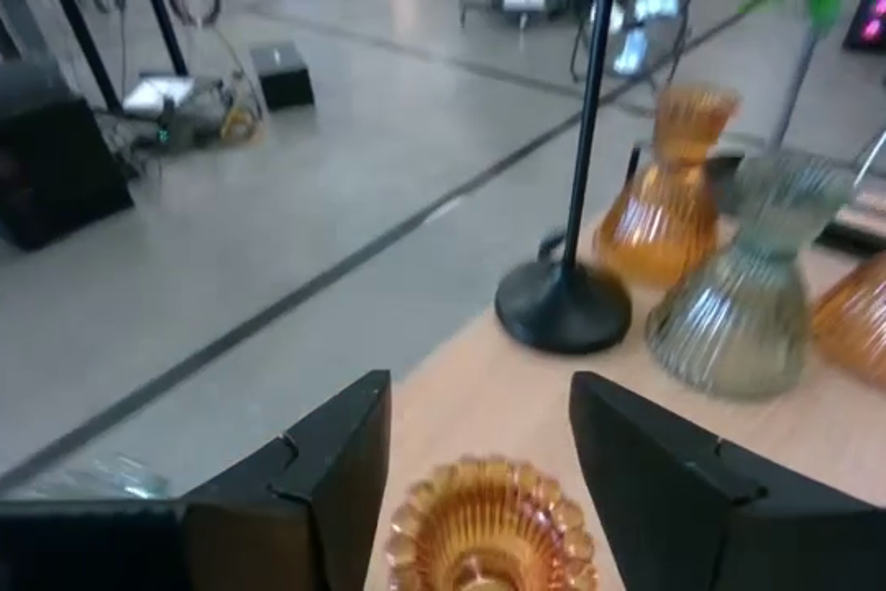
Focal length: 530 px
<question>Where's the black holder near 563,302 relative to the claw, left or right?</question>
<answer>right</answer>
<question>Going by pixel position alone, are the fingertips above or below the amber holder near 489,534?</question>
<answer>above</answer>
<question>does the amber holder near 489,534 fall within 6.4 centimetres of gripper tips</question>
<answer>yes</answer>
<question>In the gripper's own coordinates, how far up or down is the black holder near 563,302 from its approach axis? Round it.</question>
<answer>down 3 centimetres</answer>
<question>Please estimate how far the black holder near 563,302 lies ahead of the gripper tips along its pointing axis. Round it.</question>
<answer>14 centimetres</answer>
